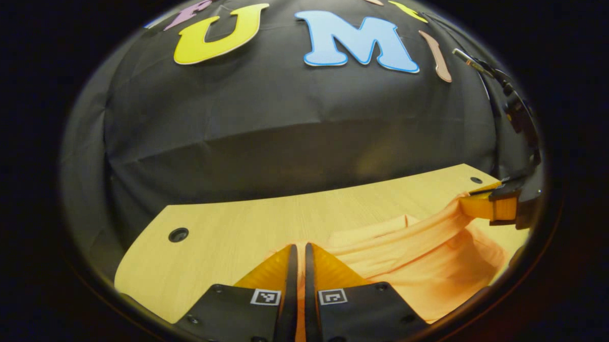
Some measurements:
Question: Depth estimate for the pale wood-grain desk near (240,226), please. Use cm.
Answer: 29.3 cm

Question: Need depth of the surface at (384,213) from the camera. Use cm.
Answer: 28.8 cm

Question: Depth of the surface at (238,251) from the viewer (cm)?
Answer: 22.3 cm

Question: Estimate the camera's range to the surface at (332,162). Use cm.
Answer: 40.9 cm

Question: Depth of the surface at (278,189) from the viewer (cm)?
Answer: 42.4 cm

